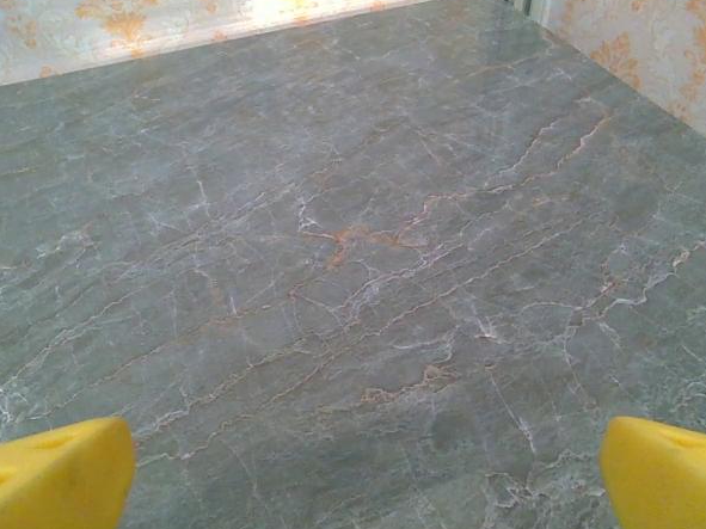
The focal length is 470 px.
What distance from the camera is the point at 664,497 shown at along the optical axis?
0.243 feet

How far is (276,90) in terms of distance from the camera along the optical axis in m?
0.326

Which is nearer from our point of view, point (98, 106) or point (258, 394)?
point (258, 394)

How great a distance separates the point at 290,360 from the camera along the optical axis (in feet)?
0.593

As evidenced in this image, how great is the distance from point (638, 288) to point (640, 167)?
3.33 inches

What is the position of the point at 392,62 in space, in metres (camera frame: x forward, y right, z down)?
(0.339, 0.029, -0.147)

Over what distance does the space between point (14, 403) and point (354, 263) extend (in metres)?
0.144

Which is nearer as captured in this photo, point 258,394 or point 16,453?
point 16,453

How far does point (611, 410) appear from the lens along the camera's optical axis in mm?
155

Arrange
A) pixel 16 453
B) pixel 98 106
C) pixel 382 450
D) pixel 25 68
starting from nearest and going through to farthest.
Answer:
pixel 16 453
pixel 382 450
pixel 98 106
pixel 25 68

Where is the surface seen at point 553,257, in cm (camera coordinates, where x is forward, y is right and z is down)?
(20.2, 8.8, -0.3)

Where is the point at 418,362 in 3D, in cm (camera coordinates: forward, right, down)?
(17.5, 2.5, 3.7)

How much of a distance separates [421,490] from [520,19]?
367 millimetres

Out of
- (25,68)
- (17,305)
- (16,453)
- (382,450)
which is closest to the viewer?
(16,453)

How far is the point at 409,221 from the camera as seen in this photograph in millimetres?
226

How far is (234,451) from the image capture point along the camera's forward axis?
15.9cm

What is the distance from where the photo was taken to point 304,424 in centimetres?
16.3

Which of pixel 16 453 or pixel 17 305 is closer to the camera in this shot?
pixel 16 453

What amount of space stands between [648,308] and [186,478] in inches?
7.15

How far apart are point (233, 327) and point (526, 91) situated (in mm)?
236

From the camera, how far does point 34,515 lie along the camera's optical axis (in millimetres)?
69

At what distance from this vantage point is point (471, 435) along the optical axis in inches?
6.09
